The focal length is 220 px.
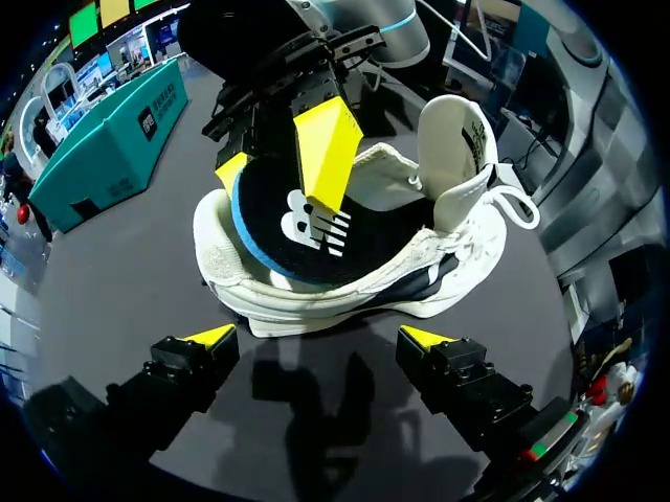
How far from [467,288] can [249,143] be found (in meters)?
0.20

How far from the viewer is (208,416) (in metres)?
0.14

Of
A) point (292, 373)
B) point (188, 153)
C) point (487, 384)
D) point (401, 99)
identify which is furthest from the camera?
point (401, 99)

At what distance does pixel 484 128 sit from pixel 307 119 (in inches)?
2.89

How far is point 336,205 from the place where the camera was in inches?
3.16

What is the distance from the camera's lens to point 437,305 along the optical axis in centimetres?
17.8

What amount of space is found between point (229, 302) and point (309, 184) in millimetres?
81

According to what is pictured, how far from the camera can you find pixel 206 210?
0.298ft

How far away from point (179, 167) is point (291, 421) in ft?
1.20

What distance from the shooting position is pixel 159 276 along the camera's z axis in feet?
0.64

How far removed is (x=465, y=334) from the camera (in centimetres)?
18.2

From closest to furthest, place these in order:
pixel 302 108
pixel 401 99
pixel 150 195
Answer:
pixel 302 108
pixel 150 195
pixel 401 99

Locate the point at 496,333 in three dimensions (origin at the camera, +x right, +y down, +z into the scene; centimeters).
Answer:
(18.8, 9.2, 18.1)

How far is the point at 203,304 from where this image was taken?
0.19 m

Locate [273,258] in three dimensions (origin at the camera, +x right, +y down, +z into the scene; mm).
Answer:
(-18, 3, 74)

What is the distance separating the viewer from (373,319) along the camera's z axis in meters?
0.19

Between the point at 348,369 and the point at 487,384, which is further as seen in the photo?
the point at 348,369

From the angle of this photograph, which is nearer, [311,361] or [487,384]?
[487,384]

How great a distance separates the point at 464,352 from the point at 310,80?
13.8 centimetres

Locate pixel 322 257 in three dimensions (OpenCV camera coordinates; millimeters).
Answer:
(-2, 3, 93)

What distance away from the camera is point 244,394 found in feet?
0.49

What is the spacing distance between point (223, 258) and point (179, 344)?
0.04 m

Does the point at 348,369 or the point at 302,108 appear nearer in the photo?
the point at 302,108
